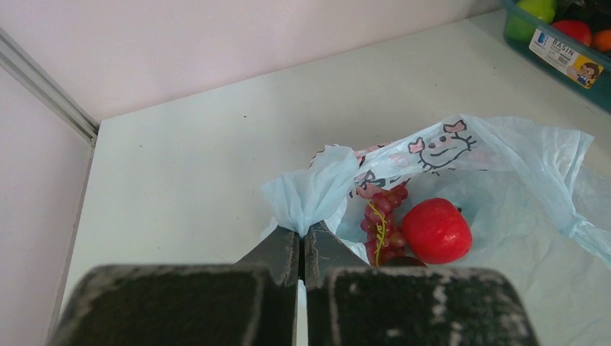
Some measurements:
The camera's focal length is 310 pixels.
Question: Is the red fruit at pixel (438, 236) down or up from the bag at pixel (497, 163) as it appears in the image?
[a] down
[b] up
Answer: a

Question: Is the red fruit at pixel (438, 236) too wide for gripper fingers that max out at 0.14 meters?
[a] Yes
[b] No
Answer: b

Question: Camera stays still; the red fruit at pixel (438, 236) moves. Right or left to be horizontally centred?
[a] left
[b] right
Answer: a

